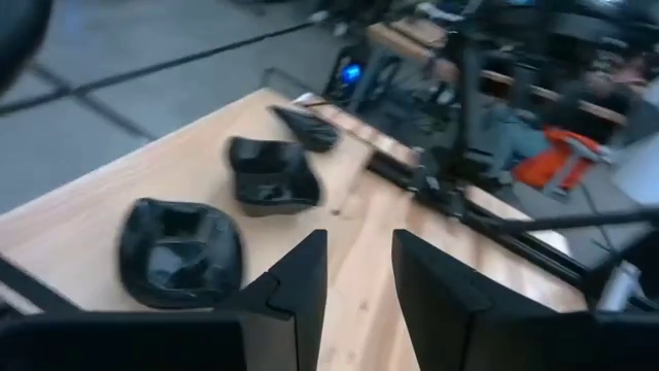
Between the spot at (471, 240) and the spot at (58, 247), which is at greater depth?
spot at (471, 240)
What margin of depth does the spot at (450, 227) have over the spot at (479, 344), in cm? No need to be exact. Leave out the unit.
63
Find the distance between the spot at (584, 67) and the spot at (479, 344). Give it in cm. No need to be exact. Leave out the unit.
49
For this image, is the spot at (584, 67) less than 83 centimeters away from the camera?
Yep.
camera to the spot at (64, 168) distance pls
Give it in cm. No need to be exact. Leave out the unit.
139
